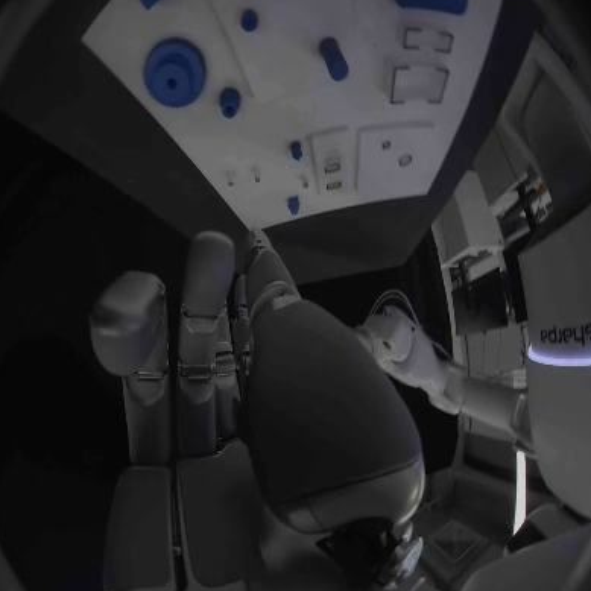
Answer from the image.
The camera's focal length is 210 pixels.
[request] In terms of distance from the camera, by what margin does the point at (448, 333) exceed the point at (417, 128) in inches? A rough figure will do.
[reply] Measured from the camera, the point at (448, 333) sits behind the point at (417, 128) by 39 inches.
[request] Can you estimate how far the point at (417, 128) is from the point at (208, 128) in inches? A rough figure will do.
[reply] The segment joining the point at (208, 128) and the point at (417, 128) has a length of 11 inches.
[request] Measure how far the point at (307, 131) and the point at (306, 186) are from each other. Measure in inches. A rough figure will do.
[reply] The point at (307, 131) and the point at (306, 186) are 3 inches apart.
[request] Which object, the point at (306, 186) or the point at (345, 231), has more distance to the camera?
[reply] In this photo, of the point at (306, 186) and the point at (345, 231), the more distant one is the point at (345, 231).
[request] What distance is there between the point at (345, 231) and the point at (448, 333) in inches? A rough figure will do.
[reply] The 3D distance between the point at (345, 231) and the point at (448, 333) comes to 50 inches.
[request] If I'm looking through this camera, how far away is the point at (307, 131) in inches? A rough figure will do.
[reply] The image puts the point at (307, 131) at a depth of 9 inches.
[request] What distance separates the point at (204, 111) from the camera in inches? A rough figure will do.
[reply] Looking through the camera, the point at (204, 111) is about 7 inches away.
